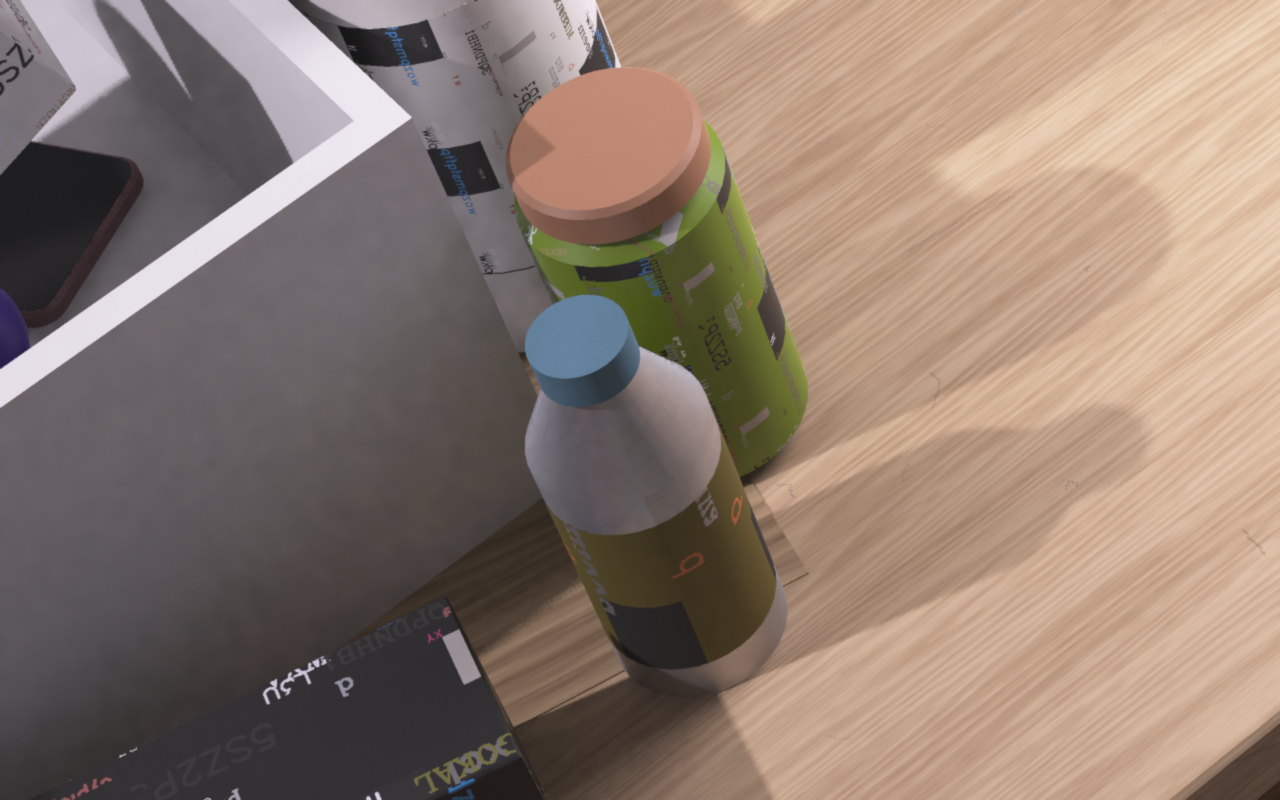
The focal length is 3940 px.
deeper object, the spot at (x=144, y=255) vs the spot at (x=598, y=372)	The spot at (x=144, y=255).
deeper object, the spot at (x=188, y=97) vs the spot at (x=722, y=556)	The spot at (x=188, y=97).
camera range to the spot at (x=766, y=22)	1.36 m.
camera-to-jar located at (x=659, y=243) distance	1.14 m.
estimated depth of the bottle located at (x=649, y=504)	1.11 m.
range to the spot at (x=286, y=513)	1.19 m.
